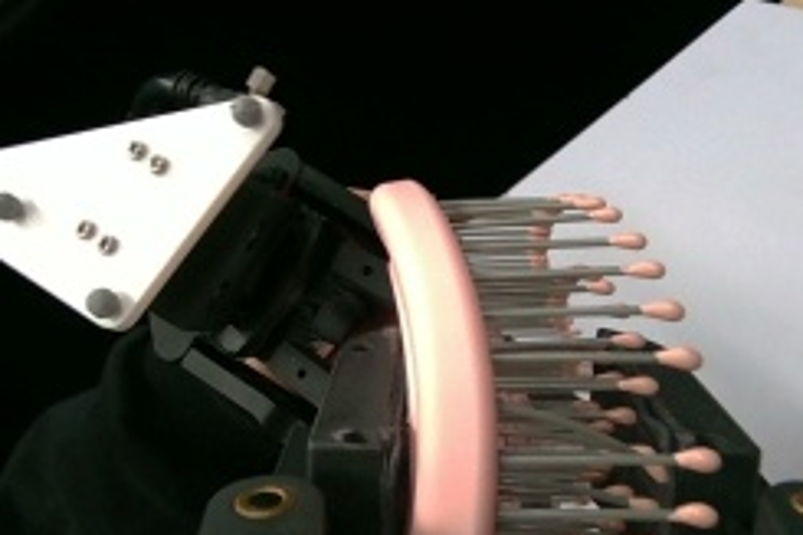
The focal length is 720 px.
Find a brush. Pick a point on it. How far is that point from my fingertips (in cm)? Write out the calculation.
Where the fingertips would meet: pixel (484, 372), depth ≈ 11.2 cm
Brush: pixel (522, 520), depth ≈ 8.6 cm
Ahead = object depth - fingertip depth = 8.6 - 11.2 = -2.6 cm
Right of the fingertips ≈ 0.3 cm
Down from the fingertips ≈ 1.6 cm
Distance = √(ahead² + right² + down²) = √((-2.6)² + 0.3² + 1.6²) = 3.1 cm
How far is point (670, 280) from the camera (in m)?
0.428
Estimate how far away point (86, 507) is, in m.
0.301
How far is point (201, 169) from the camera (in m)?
0.152
